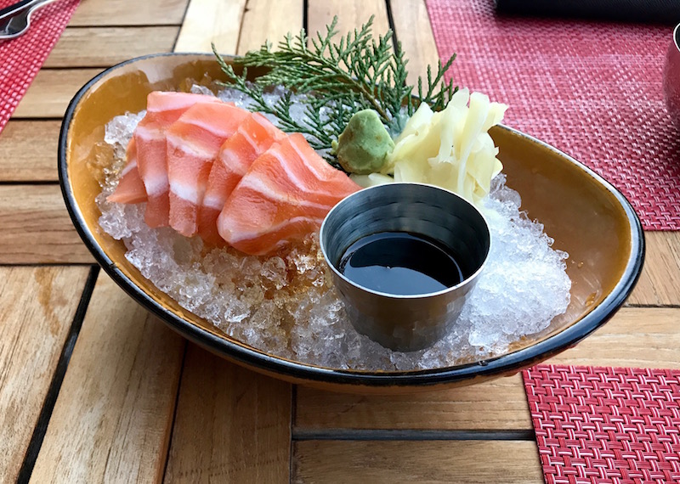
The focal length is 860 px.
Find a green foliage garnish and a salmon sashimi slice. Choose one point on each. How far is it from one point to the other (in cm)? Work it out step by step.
Green foliage garnish: pixel (338, 81), depth ≈ 39.7 cm
Salmon sashimi slice: pixel (282, 198), depth ≈ 32.7 cm
Offset in the image plane ≈ 6.2 cm
Depth offset = 39.7 - 32.7 = 7.0 cm
Distance = √(offset in the image plane² + depth offset²) = √(6.2² + 7.0²) = 9.4 cm
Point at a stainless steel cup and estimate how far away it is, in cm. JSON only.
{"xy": [417, 221], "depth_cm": 31.7}
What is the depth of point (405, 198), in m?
0.312
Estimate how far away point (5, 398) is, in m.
0.327
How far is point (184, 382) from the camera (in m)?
0.329
